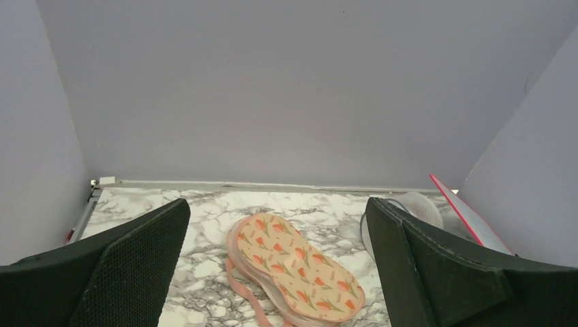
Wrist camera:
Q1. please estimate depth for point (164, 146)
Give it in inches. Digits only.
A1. 30.0

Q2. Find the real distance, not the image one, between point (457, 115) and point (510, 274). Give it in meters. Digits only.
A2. 0.950

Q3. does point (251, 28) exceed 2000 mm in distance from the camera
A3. no

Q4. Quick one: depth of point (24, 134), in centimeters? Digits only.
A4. 50.3

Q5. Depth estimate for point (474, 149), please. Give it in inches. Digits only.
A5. 38.3

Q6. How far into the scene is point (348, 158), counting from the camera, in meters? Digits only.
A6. 0.899

